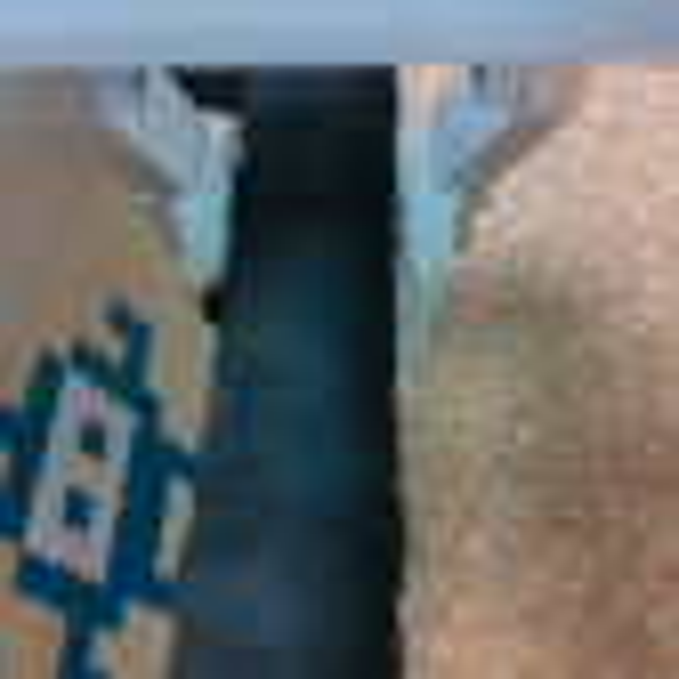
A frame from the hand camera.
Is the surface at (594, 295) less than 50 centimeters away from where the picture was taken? yes
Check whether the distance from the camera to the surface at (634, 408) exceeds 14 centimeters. yes
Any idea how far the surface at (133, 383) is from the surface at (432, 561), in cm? 10.8 centimeters
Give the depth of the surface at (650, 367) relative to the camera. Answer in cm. 26.7 centimeters
